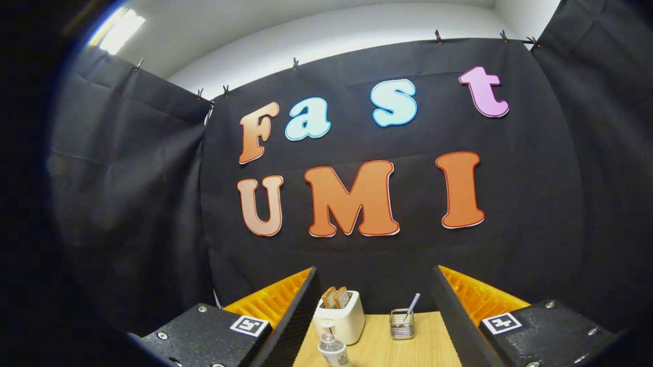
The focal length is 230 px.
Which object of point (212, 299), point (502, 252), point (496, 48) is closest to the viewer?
point (502, 252)

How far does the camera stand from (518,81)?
578 millimetres

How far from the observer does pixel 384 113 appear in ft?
2.50

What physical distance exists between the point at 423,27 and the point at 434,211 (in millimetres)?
1665

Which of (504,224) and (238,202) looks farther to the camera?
(238,202)

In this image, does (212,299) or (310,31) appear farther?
(310,31)

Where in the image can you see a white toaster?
(340, 316)

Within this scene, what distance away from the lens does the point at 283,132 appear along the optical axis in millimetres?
935

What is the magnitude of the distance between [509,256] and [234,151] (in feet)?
4.16

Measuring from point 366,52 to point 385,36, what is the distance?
2.522ft

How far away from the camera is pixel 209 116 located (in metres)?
1.30

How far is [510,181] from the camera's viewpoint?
0.56 m

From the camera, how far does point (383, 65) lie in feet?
2.69

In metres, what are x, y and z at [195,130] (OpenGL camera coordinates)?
(-0.845, 0.362, -1.213)

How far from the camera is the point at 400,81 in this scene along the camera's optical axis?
0.77 meters

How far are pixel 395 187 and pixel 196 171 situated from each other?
42.28 inches

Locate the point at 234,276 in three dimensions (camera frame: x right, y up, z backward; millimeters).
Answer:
(-479, -517, -968)

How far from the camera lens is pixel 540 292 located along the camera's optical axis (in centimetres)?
43.1

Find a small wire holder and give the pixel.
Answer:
(402, 325)
